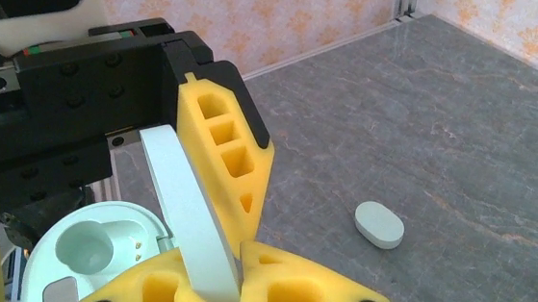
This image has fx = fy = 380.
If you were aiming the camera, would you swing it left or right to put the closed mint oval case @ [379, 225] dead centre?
Right

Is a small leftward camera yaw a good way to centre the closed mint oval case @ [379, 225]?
No

